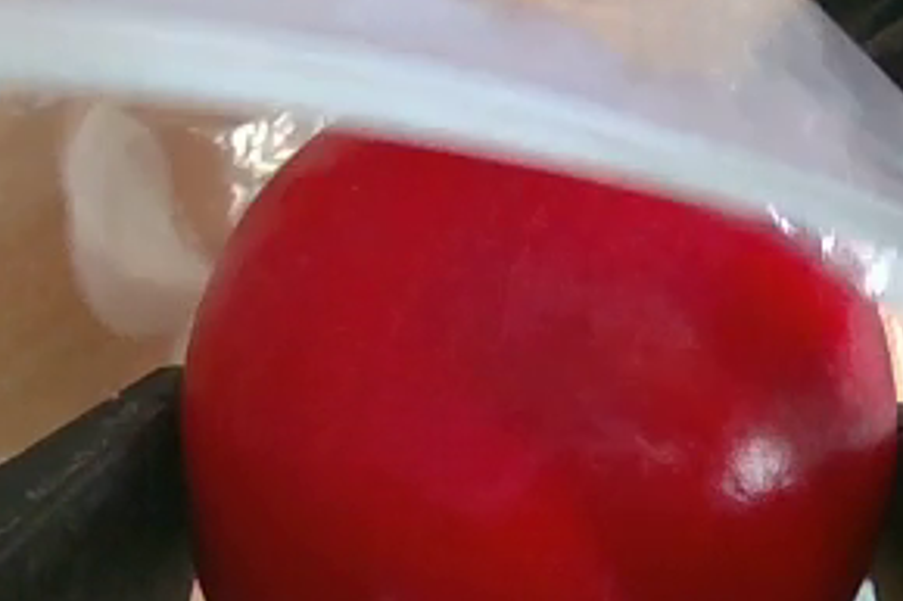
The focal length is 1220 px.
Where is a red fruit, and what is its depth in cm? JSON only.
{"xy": [540, 440], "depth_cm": 10.2}
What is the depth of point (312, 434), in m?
0.105
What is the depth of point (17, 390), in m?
0.154
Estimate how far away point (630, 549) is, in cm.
10.3
